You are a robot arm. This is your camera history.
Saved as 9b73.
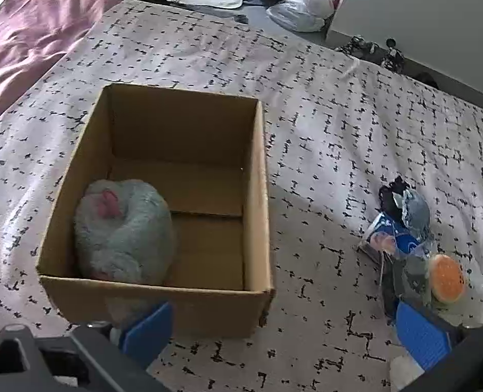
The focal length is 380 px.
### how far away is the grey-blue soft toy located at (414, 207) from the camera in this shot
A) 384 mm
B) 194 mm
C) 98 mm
A) 384 mm

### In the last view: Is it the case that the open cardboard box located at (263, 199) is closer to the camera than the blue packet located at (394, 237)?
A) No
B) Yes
B) Yes

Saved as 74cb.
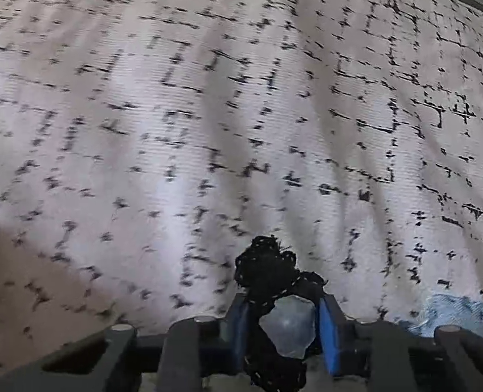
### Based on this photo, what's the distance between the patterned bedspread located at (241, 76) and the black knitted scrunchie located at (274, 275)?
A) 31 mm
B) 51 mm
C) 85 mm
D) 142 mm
D) 142 mm

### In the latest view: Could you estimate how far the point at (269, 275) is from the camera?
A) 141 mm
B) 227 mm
A) 141 mm

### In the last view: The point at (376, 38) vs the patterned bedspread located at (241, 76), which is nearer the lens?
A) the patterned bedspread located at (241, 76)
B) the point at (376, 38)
A) the patterned bedspread located at (241, 76)

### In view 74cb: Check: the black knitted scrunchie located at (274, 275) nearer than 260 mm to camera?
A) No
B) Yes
B) Yes

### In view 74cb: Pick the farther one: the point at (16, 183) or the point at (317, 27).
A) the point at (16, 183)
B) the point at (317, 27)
B) the point at (317, 27)

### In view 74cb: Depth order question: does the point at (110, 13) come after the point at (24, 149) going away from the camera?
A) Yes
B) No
A) Yes

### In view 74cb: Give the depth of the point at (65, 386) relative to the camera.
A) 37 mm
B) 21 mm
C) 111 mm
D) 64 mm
D) 64 mm

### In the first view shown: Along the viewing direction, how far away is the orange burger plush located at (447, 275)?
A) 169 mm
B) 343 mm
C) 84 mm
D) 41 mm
B) 343 mm

